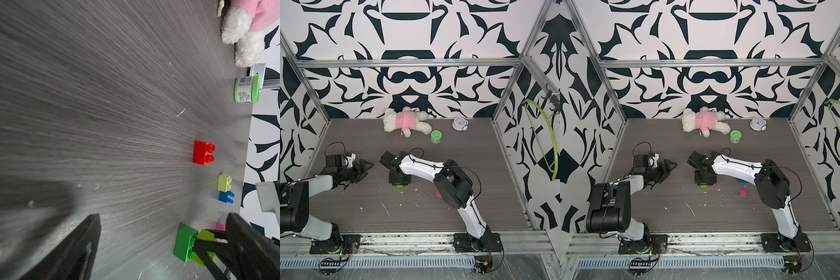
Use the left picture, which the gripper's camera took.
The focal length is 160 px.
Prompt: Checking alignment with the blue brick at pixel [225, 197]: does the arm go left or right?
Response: right

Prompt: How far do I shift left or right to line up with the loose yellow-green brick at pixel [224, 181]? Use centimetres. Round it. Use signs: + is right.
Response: 15

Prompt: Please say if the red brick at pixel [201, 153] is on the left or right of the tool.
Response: right

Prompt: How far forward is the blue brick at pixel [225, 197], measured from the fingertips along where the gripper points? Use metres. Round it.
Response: 0.21

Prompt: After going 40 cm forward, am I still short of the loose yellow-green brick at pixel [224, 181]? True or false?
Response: false

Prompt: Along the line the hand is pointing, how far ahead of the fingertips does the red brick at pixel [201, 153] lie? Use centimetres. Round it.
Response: 13

